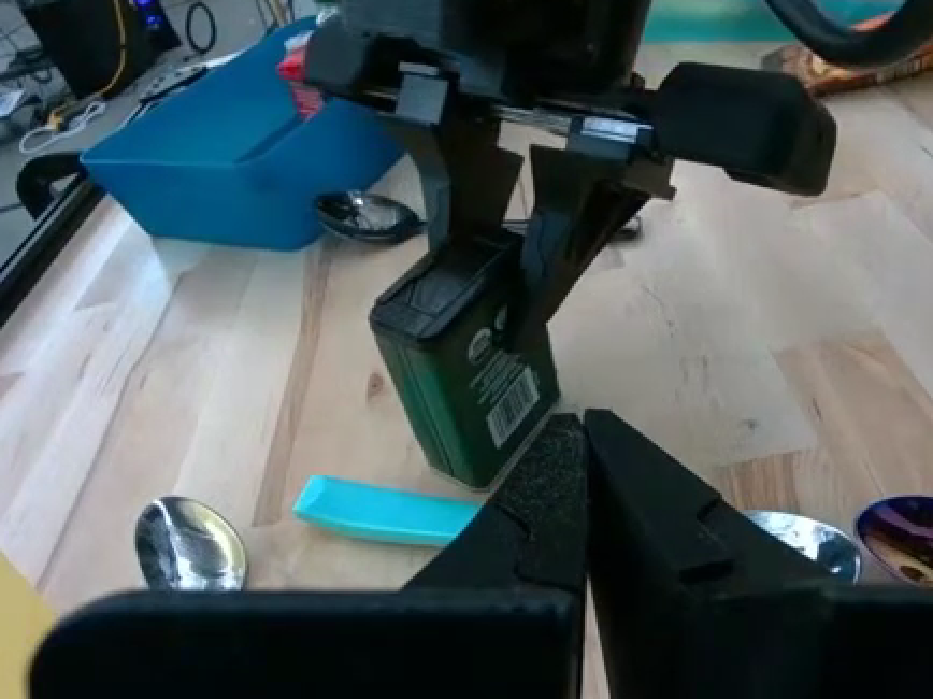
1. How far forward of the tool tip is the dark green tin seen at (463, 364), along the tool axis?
About 11.5 cm
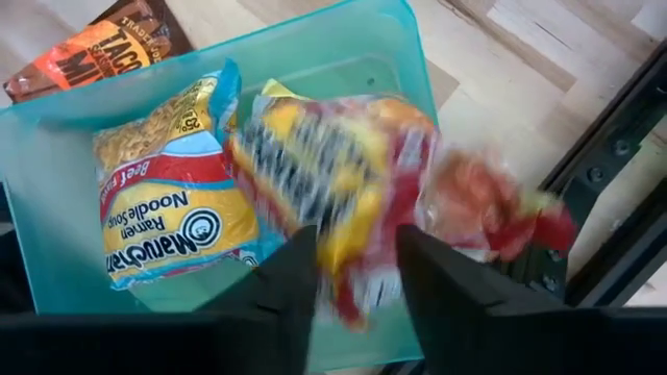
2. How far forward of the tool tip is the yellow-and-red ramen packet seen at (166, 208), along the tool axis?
About 7.9 cm
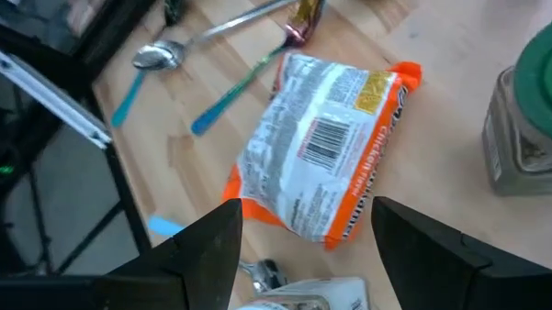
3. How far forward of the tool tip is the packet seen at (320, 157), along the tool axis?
About 8.5 cm
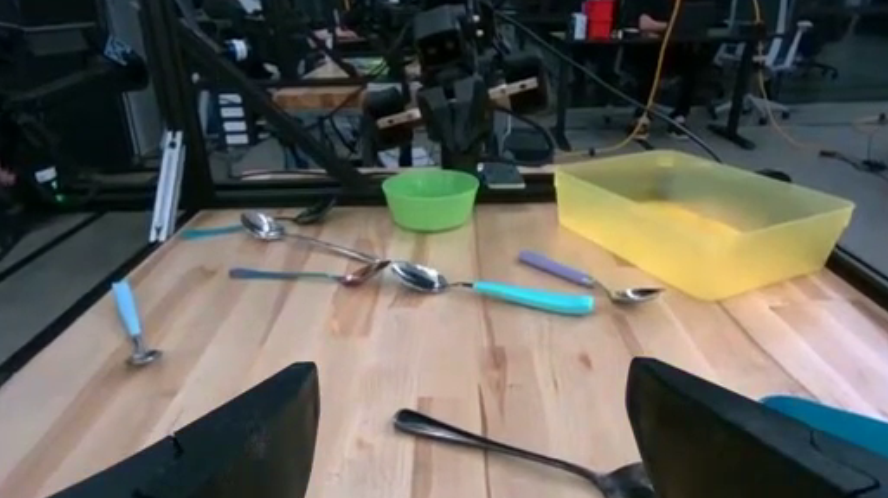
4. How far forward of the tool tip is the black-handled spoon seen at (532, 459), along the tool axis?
About 19.1 cm
